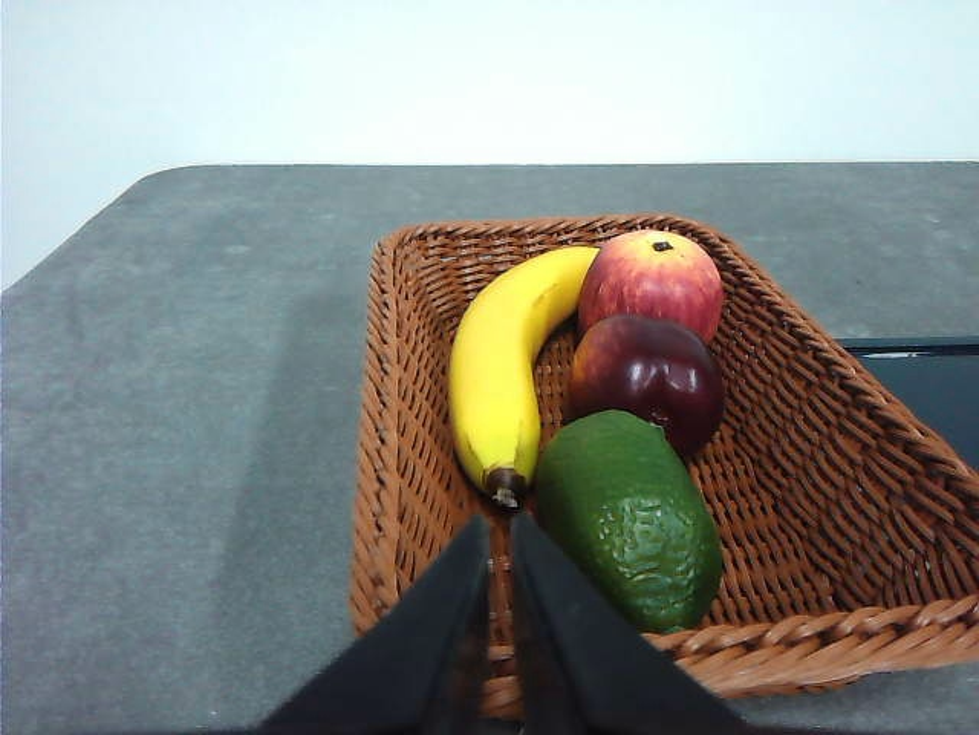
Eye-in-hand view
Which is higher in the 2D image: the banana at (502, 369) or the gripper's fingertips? The banana at (502, 369).
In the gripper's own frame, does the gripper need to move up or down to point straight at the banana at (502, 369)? Down.
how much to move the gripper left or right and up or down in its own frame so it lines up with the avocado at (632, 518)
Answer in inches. Right: 1.5 in, down: 1.6 in.
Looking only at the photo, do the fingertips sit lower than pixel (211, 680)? No.
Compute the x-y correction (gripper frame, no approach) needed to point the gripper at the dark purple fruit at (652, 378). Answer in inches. Right: 2.3 in, down: 1.2 in.
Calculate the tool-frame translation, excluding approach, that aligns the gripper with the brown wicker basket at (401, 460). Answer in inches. Left: 1.3 in, down: 1.4 in.
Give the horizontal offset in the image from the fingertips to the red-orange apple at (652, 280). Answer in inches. Right: 2.7 in.
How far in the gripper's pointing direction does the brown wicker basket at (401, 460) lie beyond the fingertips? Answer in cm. Around 9.5 cm.
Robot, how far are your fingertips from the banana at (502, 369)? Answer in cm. Around 17.8 cm.
